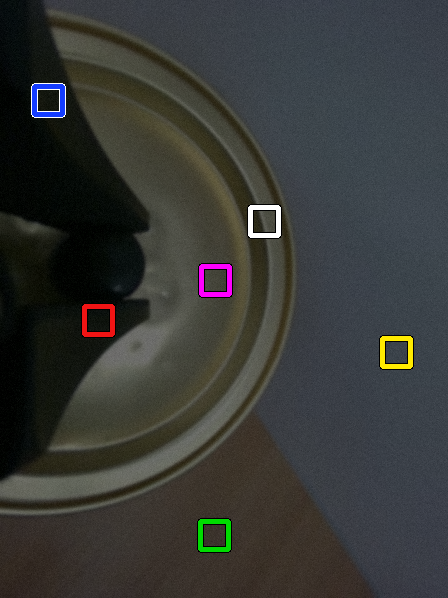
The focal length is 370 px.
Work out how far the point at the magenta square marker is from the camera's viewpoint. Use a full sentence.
The depth of the point at the magenta square marker is 15.3 cm.
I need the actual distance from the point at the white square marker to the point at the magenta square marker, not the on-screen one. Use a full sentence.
Going straight from the point at the white square marker to the point at the magenta square marker covers 3.2 cm.
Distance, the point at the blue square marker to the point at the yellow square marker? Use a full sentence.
The point at the blue square marker and the point at the yellow square marker are 18.0 cm apart.
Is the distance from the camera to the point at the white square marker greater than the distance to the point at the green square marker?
no
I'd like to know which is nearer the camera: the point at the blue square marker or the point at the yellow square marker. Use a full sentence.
For the point at the blue square marker versus the point at the yellow square marker, closer to the camera is the point at the blue square marker.
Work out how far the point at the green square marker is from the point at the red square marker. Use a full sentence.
The distance from the point at the green square marker to the point at the red square marker is 30.7 cm.
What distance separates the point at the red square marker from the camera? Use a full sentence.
From the lens, the point at the red square marker is about 8.1 cm away.
